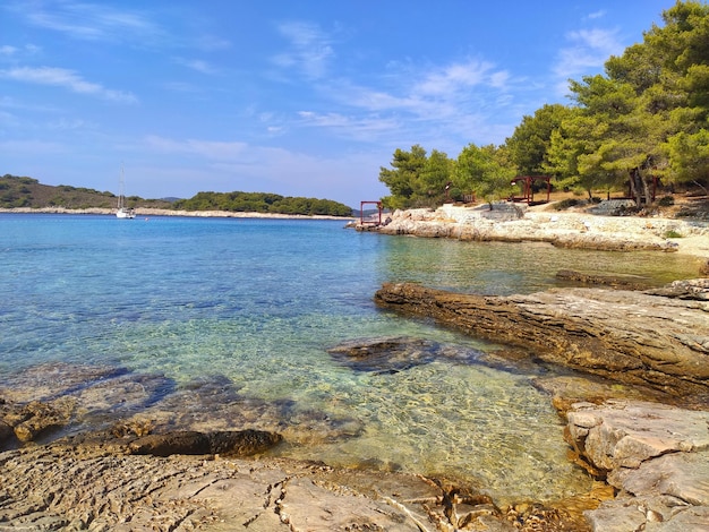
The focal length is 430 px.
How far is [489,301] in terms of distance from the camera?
12.1 metres

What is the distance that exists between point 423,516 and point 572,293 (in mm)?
9770

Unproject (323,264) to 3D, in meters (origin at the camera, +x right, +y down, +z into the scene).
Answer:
(-1.98, -0.11, 27.41)

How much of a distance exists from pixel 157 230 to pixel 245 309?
6827 cm

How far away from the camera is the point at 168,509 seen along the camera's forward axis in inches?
140

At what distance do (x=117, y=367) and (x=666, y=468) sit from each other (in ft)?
30.3

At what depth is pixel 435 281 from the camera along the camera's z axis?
741 inches

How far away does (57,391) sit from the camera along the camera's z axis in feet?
24.8

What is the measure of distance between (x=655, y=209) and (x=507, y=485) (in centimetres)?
4299

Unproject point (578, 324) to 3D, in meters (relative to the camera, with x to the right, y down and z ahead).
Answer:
(5.11, 1.33, 9.83)

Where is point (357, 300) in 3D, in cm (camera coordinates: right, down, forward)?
(10, 128, 1595)

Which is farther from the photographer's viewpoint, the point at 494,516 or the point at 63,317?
the point at 63,317

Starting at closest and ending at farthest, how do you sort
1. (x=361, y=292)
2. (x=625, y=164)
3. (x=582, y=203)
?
(x=361, y=292)
(x=625, y=164)
(x=582, y=203)

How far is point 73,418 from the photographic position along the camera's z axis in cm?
653

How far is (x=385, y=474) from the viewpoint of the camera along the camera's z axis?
15.9 feet

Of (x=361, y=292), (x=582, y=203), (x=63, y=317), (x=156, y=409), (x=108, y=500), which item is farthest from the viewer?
(x=582, y=203)

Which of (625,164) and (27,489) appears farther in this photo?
(625,164)

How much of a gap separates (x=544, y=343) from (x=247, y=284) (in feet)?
43.6

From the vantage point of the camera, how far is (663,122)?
34.0m

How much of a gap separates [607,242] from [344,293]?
84.0 ft

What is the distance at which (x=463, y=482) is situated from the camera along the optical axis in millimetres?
4977

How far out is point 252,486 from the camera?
13.4 ft

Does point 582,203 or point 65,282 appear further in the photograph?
point 582,203
